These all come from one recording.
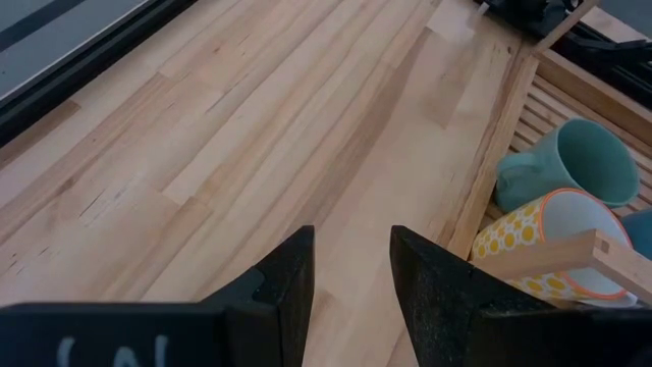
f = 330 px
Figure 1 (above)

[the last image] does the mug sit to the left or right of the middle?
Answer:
right
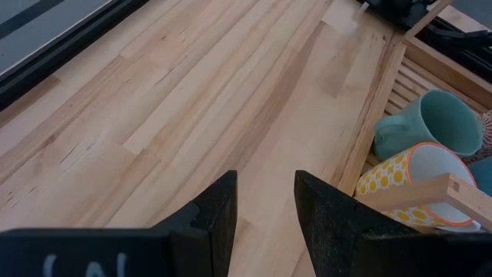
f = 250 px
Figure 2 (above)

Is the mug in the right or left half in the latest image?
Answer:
right
